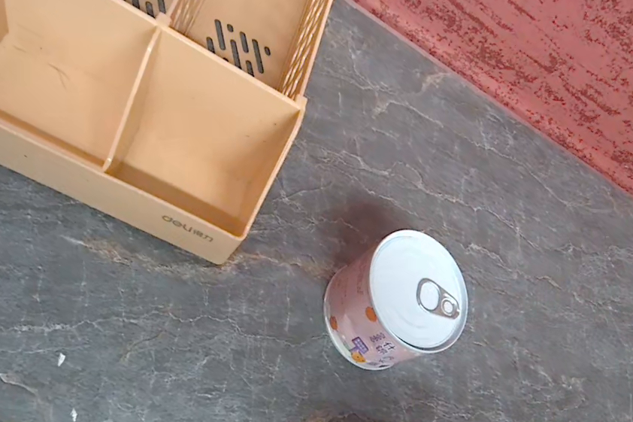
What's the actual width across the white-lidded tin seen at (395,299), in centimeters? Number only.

6.7

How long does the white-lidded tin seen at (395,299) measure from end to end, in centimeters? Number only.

9.5

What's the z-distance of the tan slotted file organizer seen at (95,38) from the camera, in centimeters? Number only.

26.8

